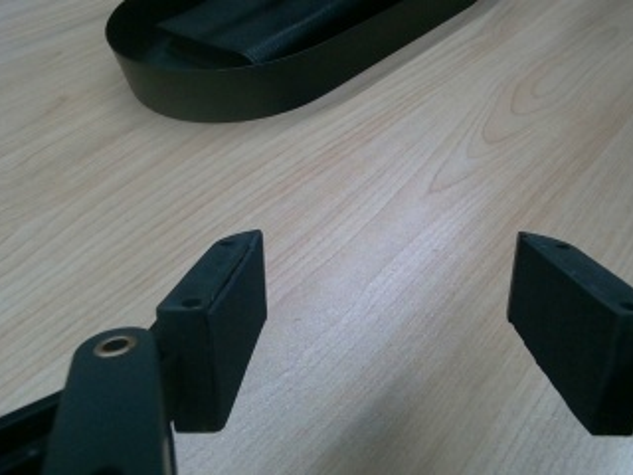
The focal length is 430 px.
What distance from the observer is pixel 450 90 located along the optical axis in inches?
9.45

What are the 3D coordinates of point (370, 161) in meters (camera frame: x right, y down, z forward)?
(0.027, -0.037, 0.208)

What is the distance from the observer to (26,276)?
0.606 ft

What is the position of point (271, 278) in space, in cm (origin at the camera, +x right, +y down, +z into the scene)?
(-1.7, 1.6, 17.1)

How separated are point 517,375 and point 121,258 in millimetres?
159

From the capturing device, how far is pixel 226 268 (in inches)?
3.31

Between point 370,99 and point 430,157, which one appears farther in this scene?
point 370,99

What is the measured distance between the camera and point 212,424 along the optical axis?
75mm

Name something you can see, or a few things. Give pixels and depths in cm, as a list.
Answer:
- tray wall (226, 94): 22.8 cm

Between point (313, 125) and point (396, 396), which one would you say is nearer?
point (396, 396)

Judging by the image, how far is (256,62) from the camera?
0.242 m

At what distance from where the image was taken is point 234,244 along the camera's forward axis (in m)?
0.095

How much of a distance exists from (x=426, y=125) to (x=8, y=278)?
0.202 m

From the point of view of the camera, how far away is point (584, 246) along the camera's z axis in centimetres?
16.3

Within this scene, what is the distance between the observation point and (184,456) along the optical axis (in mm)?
132

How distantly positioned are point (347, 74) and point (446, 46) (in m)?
0.074

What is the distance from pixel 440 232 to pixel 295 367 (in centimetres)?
8.0

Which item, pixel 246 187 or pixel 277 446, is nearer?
pixel 277 446
